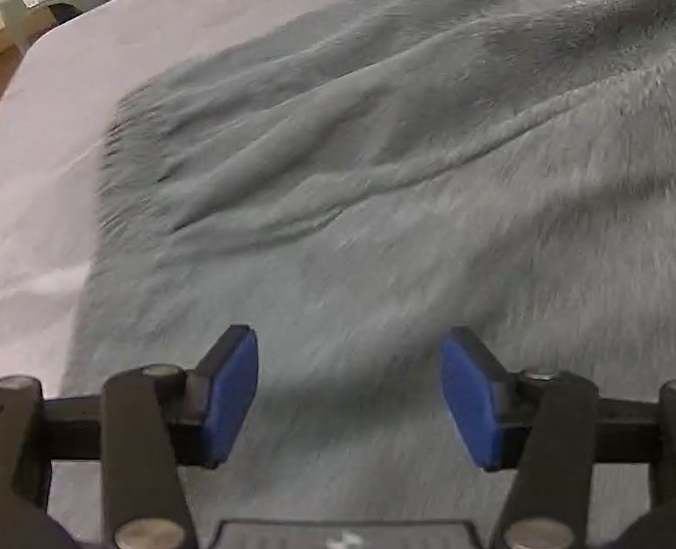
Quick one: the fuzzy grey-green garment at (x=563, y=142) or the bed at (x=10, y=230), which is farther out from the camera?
the bed

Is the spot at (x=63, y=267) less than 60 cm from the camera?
yes

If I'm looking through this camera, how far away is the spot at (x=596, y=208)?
23.1 cm

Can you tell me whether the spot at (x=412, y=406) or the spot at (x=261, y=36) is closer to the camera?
the spot at (x=412, y=406)

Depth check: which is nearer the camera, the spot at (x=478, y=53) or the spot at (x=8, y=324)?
the spot at (x=478, y=53)

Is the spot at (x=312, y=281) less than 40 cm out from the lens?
yes

